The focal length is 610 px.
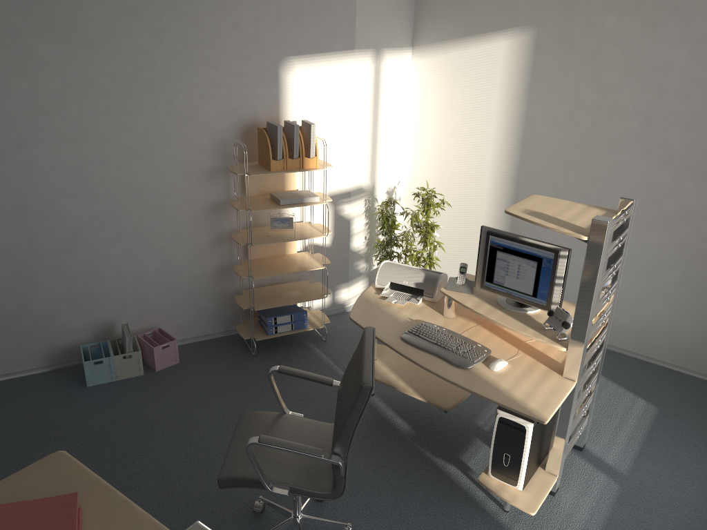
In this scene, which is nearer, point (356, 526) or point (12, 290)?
point (356, 526)

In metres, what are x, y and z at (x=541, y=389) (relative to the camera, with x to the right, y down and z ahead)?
(0.91, 0.60, 2.96)

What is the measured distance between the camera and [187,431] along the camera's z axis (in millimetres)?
3730

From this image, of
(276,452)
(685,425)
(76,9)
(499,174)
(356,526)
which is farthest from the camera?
(499,174)

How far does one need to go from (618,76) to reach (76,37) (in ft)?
11.6

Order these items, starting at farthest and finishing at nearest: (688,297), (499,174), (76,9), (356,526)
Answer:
(499,174)
(688,297)
(76,9)
(356,526)

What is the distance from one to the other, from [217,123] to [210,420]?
1997 millimetres

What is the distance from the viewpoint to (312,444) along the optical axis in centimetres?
288

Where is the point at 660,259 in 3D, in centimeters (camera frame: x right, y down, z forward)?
(221, -4, 442)

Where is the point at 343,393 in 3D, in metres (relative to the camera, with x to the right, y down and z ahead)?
(-0.04, 0.57, 2.74)

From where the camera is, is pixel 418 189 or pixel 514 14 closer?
pixel 514 14

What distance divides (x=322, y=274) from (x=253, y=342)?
80cm

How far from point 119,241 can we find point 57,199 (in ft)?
1.57

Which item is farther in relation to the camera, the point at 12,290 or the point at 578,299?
the point at 12,290

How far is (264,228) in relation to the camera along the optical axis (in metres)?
4.58

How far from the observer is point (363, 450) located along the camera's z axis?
11.8ft

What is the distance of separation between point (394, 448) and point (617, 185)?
98.3 inches

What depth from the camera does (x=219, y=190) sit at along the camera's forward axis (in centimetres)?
442

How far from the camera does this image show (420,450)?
3632 millimetres

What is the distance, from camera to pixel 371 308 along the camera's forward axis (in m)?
3.72

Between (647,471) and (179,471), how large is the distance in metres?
2.66

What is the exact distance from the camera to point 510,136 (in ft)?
15.8

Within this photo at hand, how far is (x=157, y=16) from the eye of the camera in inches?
151
